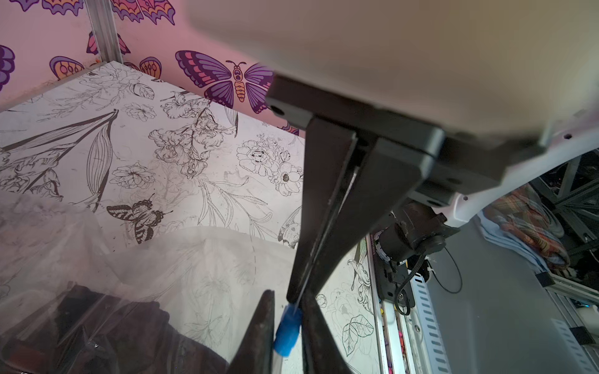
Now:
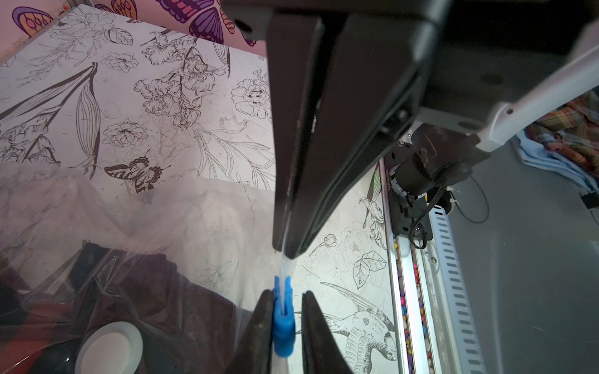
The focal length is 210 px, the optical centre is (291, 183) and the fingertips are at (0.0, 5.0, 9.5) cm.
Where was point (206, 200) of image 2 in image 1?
[204, 248]
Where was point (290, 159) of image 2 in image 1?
[318, 227]
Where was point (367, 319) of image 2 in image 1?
out of view
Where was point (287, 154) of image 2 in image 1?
[315, 223]
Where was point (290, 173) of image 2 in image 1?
[316, 238]
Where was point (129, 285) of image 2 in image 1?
[116, 336]
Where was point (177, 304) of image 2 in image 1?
[166, 362]
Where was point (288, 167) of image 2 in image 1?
[315, 233]
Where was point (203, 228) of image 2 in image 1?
[198, 278]
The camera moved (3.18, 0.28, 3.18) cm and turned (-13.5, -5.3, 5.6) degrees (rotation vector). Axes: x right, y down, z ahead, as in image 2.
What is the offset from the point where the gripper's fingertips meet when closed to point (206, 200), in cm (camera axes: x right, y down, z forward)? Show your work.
Same point in image 1: (204, 248)
Lens distortion: small
Without the rotation = (204, 248) rotated by (13.5, 5.3, -5.6) degrees = (233, 202)
Shift in x = 233 - 206 = 27 px
Pixels from centre = 233 - 291 = -58 px
Depth = (focal length · move right - pixels from centre · move ahead) / shift = (210 · 3.18 - (-58) · 3.18) / 27 = (667.8 - (-184.44)) / 27 = 852.24 / 27 = 31.6 cm
Right of the camera = (x - centre x) · depth / focal length = (206 - 291) · 31.6 / 210 = -12.8 cm
Down from the camera = (y - centre y) · depth / focal length = (200 - 183) · 31.6 / 210 = 2.6 cm
From the fingertips = (right, down, depth) - fingertips = (-12.8, 2.6, 31.6) - (0.0, 5.0, 9.5) = (-12.8, -2.4, 22.1) cm
Between the fingers? no
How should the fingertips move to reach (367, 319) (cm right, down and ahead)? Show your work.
Same point in image 1: out of view, so can't triangulate
Depth by eye ≈ 29.1 cm
Right of the camera ≈ 10.7 cm
Down from the camera ≈ 17.8 cm
From the fingertips = (right, down, depth) - fingertips = (10.7, 17.8, 29.1) - (0.0, 5.0, 9.5) = (10.7, 12.8, 19.6) cm
Between the fingers? no
